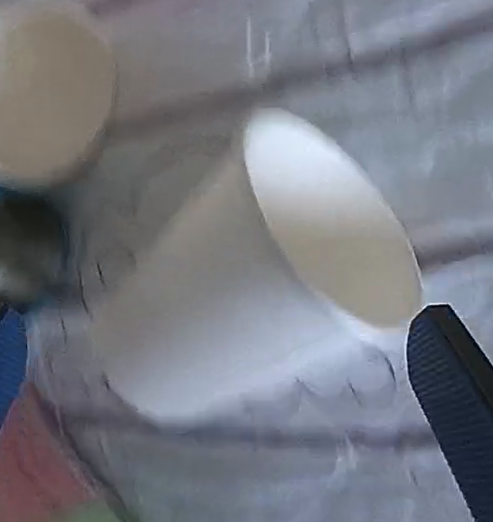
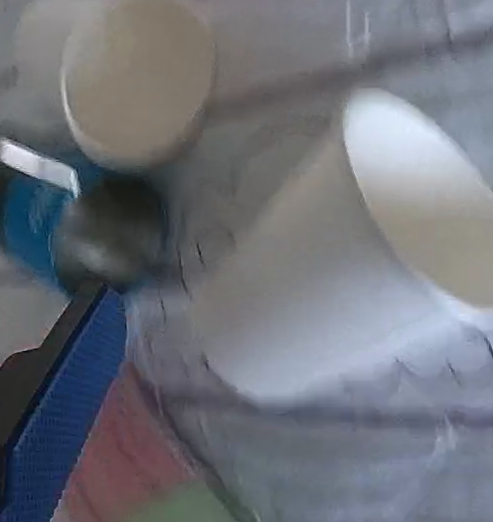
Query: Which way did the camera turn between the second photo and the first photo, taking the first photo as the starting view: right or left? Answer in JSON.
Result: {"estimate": "left"}
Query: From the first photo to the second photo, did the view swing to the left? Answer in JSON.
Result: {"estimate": "yes"}
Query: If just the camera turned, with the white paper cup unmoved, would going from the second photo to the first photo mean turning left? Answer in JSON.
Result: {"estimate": "no"}
